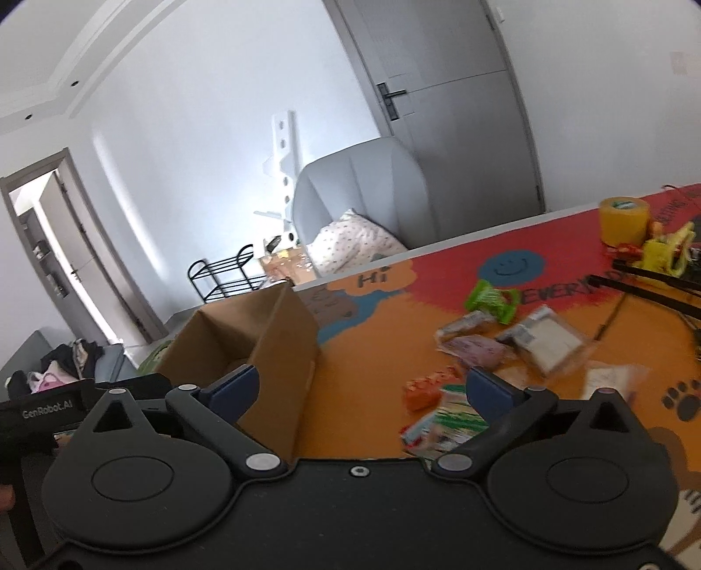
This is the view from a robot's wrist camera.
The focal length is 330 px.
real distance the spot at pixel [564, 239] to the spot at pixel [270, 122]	186.1 cm
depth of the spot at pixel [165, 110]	176.0 cm
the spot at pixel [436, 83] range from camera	153.1 cm
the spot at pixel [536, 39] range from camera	94.2 cm
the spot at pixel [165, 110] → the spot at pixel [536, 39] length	229.7 cm
